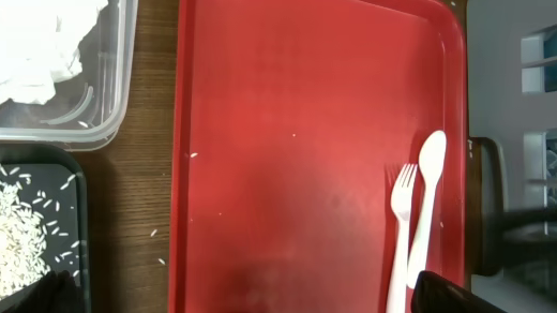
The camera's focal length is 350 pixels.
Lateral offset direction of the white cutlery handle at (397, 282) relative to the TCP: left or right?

right

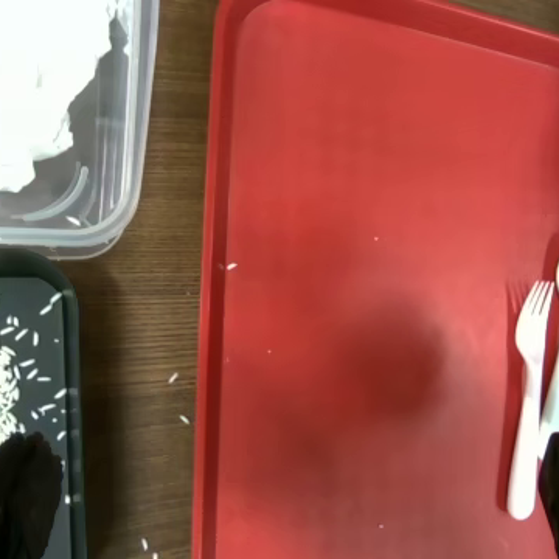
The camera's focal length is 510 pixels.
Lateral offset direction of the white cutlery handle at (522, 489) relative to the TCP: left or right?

right

